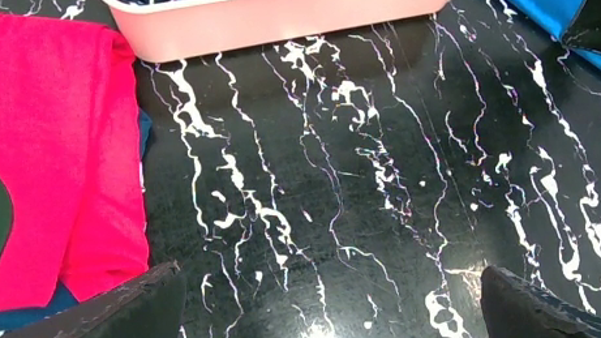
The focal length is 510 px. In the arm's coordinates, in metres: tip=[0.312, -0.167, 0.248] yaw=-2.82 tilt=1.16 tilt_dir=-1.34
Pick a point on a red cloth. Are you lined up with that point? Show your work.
Red cloth: at (34, 93)
Going straight down, the gripper lands at: (266, 328)
Gap right in the image ≈ -0.167 m
Gap up in the image ≈ 0.146 m
Image right, in the arm's axes = (cos(yaw), sin(yaw)) = (cos(-2.82), sin(-2.82)) = (-0.949, -0.316)
Image up, in the arm's axes = (-sin(yaw), cos(yaw)) = (0.316, -0.949)
Move = gap right × image right + gap up × image up = -0.167 × (-0.949, -0.316) + 0.146 × (0.316, -0.949) = (0.205, -0.086) m
Target = tip + move = (0.312, -0.167) + (0.205, -0.086) = (0.517, -0.253) m
Length of the move = √(0.205² + (-0.086)²) = 0.222 m
Lined up (within 0.02 m)? 0.222 ≥ 0.02, so no
